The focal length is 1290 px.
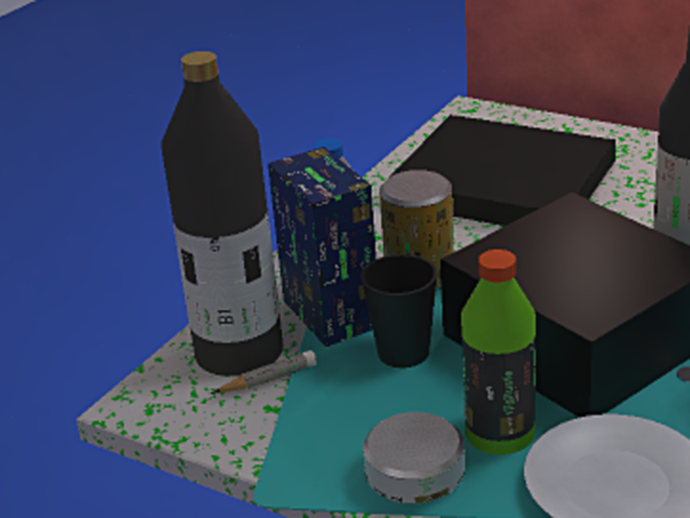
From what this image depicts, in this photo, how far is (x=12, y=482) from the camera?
255.9 cm

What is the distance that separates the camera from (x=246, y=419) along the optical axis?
118.4 centimetres

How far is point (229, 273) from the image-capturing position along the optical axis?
3.878ft

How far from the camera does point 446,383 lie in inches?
47.42

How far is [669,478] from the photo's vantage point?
1064mm

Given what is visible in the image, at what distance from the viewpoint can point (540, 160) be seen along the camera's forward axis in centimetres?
150.8

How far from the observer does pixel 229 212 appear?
1151 millimetres

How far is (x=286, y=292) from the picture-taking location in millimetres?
1324

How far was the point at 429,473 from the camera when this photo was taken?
1.05 m

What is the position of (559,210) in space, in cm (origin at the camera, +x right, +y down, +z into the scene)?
(21.5, -4.9, 128.6)

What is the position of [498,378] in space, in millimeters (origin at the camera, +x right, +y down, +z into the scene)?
(127, 99, 1070)
